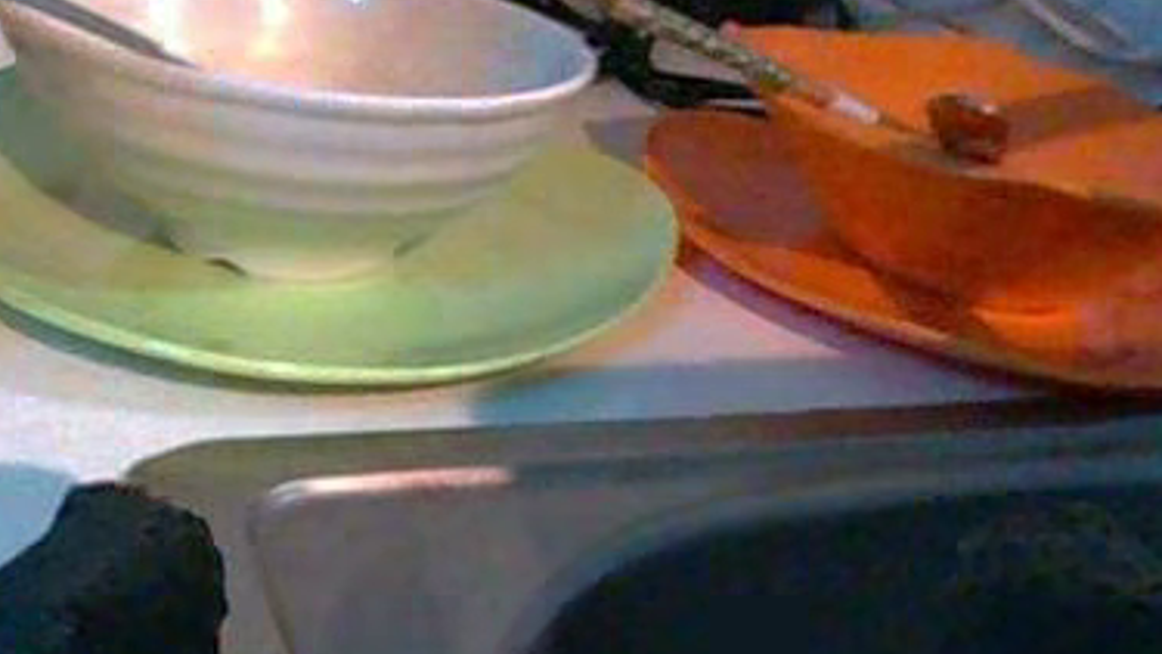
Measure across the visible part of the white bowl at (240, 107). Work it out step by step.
True size ≈ 12.8 cm
Edge pixels: (21, 74), (538, 153)
Size in pixels = √((538 - 21)² + (153 - 74)²) = 523 px
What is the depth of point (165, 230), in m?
0.335
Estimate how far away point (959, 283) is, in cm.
40.3
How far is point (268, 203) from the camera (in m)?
0.304
